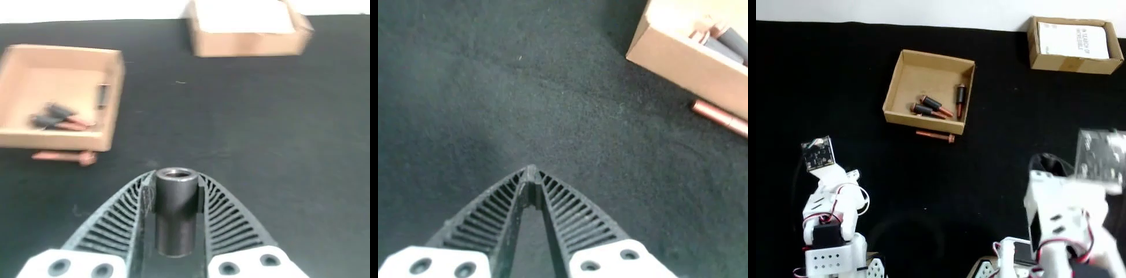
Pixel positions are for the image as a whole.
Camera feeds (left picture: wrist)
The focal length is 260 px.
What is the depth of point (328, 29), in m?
0.51
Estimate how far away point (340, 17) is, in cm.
53.2
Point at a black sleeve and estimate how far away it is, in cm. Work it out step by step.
Pixel: (175, 212)
Edges: (176, 167), (176, 256)
Apparent size = 256 − 167 = 89 px
Actual size ≈ 4.2 cm
Depth = focal length × actual size ÷ apparent size = 260 × 4.2 ÷ 89 = 12.3 cm
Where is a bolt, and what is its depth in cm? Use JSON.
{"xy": [63, 156], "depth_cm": 34.2}
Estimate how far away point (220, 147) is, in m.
0.36
